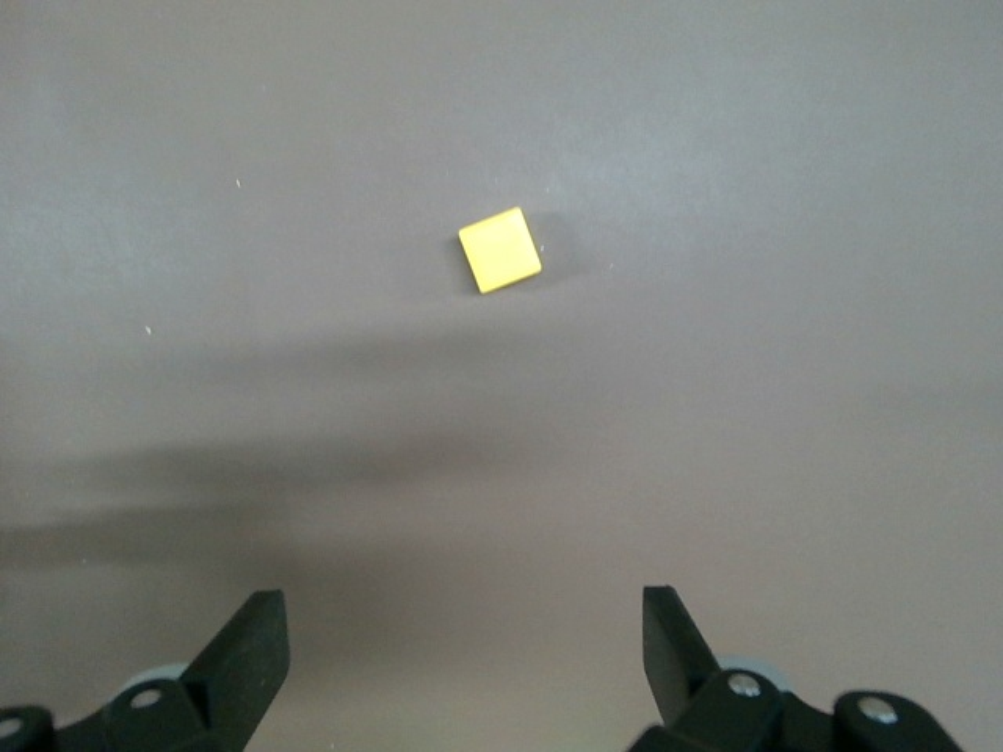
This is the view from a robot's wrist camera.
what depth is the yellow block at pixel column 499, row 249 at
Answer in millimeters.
About 460 millimeters.
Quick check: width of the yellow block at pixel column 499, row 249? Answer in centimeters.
About 5.1 centimeters.
